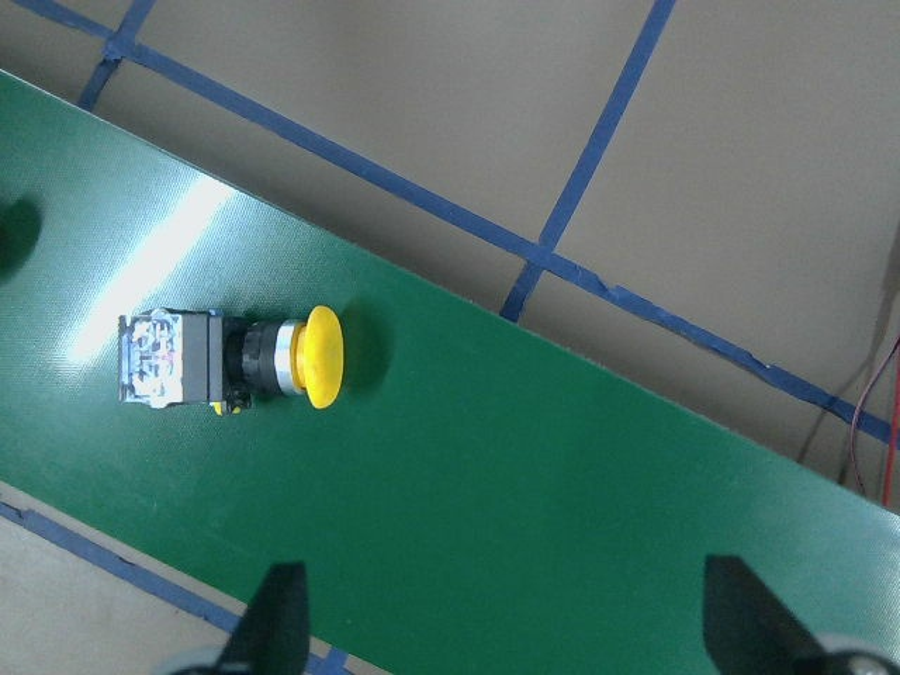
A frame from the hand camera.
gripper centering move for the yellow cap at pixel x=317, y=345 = 6.3 cm to the left / 4.5 cm up.
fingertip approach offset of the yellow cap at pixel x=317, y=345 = 8.8 cm.
